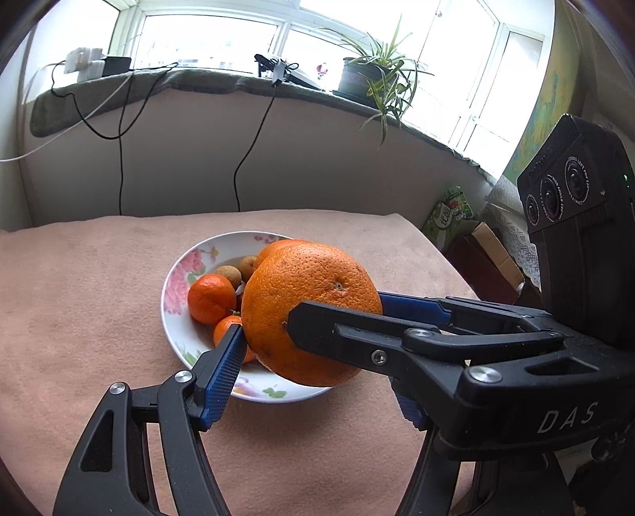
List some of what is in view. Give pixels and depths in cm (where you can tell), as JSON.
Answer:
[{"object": "tan cloth", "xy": [79, 318]}, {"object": "floral bowl", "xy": [175, 278], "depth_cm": 18.4}, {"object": "big orange", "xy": [304, 274], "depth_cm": 10.4}, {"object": "potted plant", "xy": [373, 76], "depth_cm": 38.6}]

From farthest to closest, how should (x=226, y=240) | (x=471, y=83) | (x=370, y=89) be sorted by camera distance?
(x=471, y=83)
(x=370, y=89)
(x=226, y=240)

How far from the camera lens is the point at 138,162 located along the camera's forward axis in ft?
1.037

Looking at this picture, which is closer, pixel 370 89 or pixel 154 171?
pixel 154 171

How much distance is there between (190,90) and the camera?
283 mm

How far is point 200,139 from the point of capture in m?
0.348

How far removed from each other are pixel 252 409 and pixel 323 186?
48.2 centimetres

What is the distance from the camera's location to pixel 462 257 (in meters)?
0.747

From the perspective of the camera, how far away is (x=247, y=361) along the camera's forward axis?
0.169 meters

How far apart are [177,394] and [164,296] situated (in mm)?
126

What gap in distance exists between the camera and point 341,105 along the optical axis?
0.418 m

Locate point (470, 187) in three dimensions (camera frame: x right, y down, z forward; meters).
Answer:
(0.636, -0.308, 0.796)

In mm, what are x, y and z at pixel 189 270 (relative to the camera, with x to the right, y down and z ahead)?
(-111, 6, 201)

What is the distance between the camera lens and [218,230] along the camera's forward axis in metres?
0.292

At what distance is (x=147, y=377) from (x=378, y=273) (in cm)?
29.3

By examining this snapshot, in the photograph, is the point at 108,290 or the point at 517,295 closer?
the point at 108,290

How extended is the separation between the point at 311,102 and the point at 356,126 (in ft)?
0.400

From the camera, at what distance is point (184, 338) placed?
0.153 m
